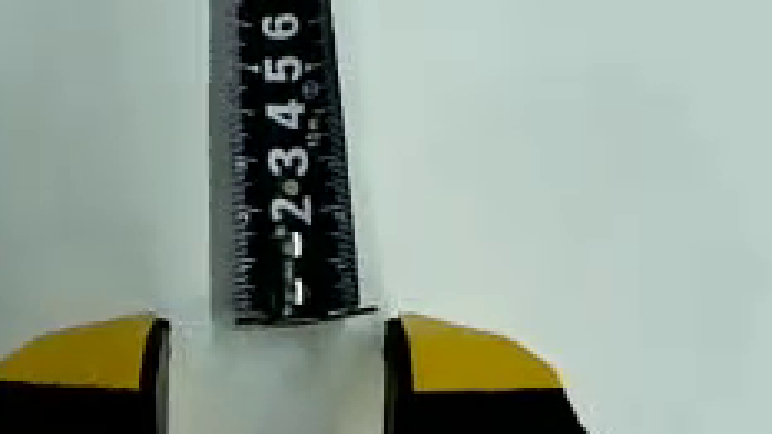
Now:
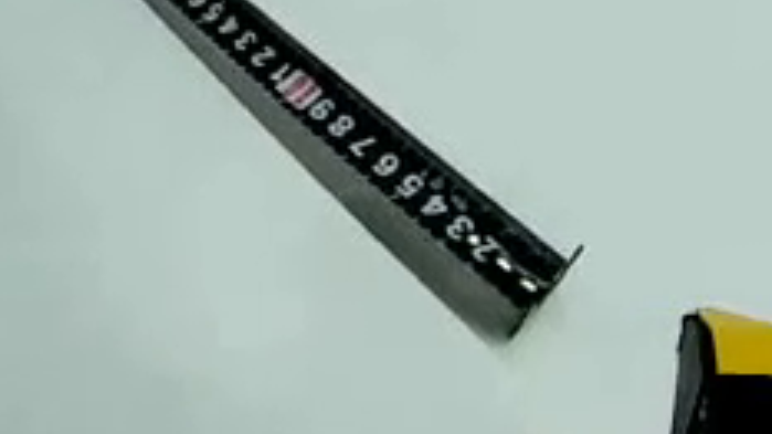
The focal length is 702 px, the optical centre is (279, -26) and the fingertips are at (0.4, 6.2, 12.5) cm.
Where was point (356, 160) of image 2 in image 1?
[252, 0]
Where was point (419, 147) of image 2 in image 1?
[327, 35]
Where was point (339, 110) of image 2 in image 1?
out of view
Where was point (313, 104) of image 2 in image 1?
out of view
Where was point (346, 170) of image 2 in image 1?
[233, 3]
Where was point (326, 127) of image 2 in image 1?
out of view
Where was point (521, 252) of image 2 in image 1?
[323, 248]
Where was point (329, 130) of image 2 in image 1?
out of view
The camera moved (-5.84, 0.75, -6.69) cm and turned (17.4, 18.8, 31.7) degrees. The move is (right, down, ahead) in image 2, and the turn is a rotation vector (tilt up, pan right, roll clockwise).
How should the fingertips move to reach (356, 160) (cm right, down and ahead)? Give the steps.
Same point in image 1: (252, 0)
Lens distortion: small
Corrected for the turn = (252, 0) rotated by (-17.4, -18.8, -31.7) degrees = (95, 303)
Disparity in x = 95 - 356 = -261 px
Pixels from centre = 95 - 279 = -184 px
Depth = (focal length * move right - pixels from centre * move ahead) / disparity = (702 * (-5.84) - (-184) * (-6.69)) / (-261) = (-4099.68 - 1230.96) / (-261) = -5330.64 / (-261) = 20.4 cm
Right of the camera ≈ 2.3 cm
Down from the camera ≈ 5.6 cm
Offset = (right, down, depth) - fingertips = (2.3, 5.6, 20.4) - (0.4, 6.2, 12.5) = (1.9, -0.6, 7.9) cm
Would the fingertips close on that exact spot? no
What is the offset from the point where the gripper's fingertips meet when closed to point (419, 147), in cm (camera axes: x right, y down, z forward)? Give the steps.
Same point in image 1: (327, 35)
Lens distortion: small
Corrected for the turn = (327, 35) rotated by (-17.4, -18.8, -31.7) degrees = (189, 285)
Disparity in x = 189 - 419 = -230 px
Pixels from centre = 189 - 279 = -90 px
Depth = (focal length * move right - pixels from centre * move ahead) / disparity = (702 * (-5.84) - (-90) * (-6.69)) / (-230) = (-4099.68 - 602.1) / (-230) = -4701.78 / (-230) = 20.4 cm
Right of the camera ≈ 4.2 cm
Down from the camera ≈ 5.2 cm
Offset = (right, down, depth) - fingertips = (4.2, 5.2, 20.4) - (0.4, 6.2, 12.5) = (3.8, -1.0, 7.9) cm
Would the fingertips close on that exact spot? no
